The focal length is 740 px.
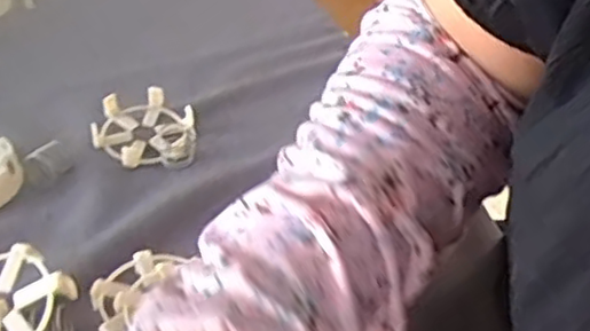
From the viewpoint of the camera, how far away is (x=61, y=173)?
1.516 ft

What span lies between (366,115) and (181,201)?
0.153 metres

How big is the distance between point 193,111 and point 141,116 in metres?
0.040

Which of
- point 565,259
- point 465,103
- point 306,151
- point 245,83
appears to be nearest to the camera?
point 565,259

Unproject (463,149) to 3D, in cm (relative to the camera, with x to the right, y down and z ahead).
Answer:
(7.3, -0.7, 32.7)

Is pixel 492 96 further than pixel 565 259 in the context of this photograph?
Yes

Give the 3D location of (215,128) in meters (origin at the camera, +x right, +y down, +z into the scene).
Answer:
(-0.054, -0.025, 0.508)

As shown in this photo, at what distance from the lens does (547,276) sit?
23.8 centimetres

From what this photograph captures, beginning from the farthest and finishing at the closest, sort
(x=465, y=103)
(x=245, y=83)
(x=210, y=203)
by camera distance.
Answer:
(x=245, y=83) → (x=210, y=203) → (x=465, y=103)

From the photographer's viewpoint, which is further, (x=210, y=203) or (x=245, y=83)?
(x=245, y=83)

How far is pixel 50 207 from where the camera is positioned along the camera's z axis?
44.2cm

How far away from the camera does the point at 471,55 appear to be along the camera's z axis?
345 millimetres

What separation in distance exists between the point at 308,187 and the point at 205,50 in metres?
0.322

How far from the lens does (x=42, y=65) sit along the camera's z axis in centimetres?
58.7

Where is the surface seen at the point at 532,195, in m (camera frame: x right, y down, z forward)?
(0.082, 0.010, 0.263)

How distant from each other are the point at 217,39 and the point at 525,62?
0.307m

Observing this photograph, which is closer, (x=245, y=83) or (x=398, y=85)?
(x=398, y=85)

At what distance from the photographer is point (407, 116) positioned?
12.52 inches

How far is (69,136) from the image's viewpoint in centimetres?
48.8

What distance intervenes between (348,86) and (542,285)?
0.133m

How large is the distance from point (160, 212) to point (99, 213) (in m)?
0.040

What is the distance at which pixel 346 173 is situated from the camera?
28.1cm

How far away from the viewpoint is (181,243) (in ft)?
1.317
